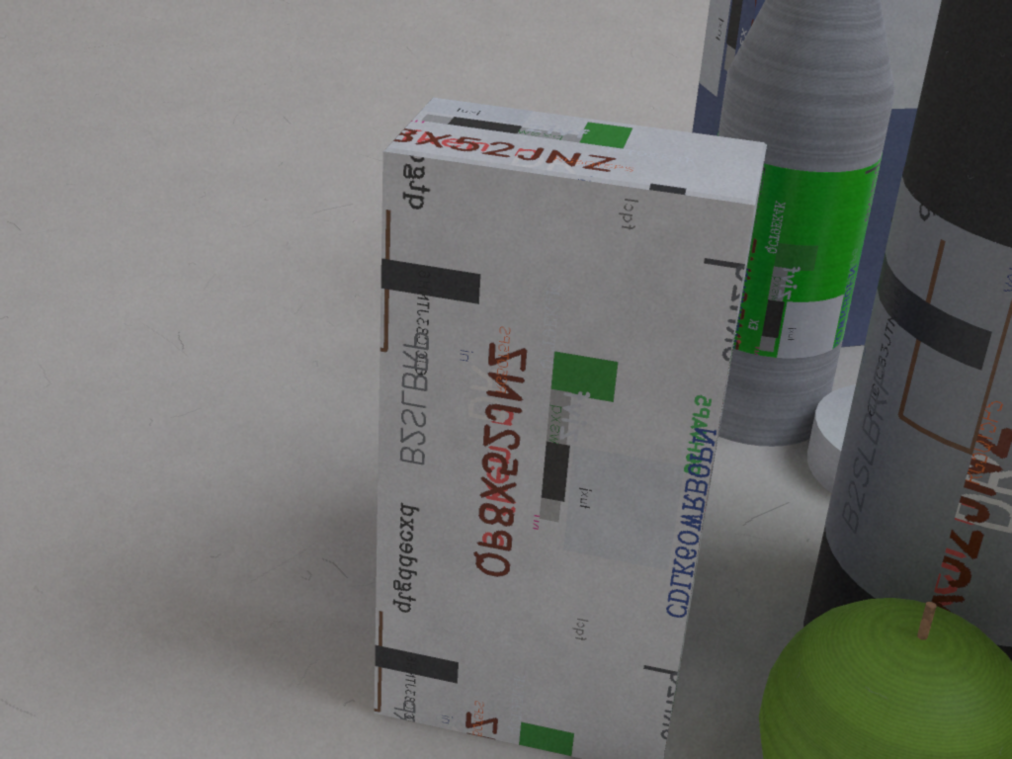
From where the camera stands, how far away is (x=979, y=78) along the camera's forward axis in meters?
0.32

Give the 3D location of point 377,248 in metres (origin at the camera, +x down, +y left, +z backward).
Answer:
(-0.065, 0.064, -0.668)

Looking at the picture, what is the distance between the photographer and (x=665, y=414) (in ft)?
1.05

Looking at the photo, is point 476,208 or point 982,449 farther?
point 982,449

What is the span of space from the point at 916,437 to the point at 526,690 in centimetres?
12.6

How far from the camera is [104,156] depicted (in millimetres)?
750

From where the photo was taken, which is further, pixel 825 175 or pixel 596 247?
pixel 825 175

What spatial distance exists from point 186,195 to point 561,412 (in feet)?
1.44

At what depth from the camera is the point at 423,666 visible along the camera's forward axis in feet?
1.24

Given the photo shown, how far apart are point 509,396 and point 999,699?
0.14m

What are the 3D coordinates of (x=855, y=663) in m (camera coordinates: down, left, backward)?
(0.070, -0.086, -0.332)

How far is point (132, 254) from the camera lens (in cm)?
64.5

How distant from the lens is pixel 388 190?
30.9 centimetres

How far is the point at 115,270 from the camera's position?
0.63 m

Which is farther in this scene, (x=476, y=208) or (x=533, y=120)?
(x=533, y=120)

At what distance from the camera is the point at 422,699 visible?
383 mm

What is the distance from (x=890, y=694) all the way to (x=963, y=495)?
6.2 centimetres

